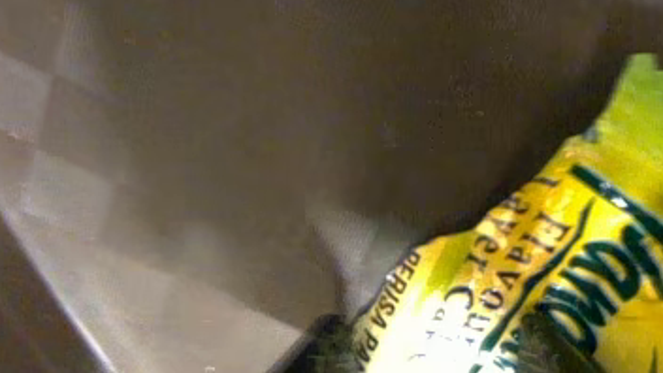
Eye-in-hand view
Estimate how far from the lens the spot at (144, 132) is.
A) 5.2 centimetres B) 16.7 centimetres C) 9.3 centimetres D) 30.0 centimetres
C

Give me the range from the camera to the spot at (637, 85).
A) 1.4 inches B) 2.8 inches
B

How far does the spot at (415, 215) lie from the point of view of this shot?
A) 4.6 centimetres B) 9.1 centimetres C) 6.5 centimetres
B

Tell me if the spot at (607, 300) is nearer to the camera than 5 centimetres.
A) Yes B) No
B

